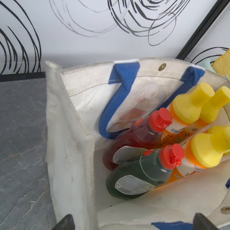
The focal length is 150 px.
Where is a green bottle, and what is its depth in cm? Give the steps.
Pixel: (139, 175)
Edge pixels: (139, 156), (154, 188)
Size in the image = sqrt((154 - 139)^2 + (188 - 156)^2) = 35 px
True size ≈ 5.8 cm
Depth = focal length * true size / size in the image = 150 * 5.8 / 35 = 24.9 cm
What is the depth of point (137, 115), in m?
0.32
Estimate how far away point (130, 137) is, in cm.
25.9
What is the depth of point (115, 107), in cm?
21.4
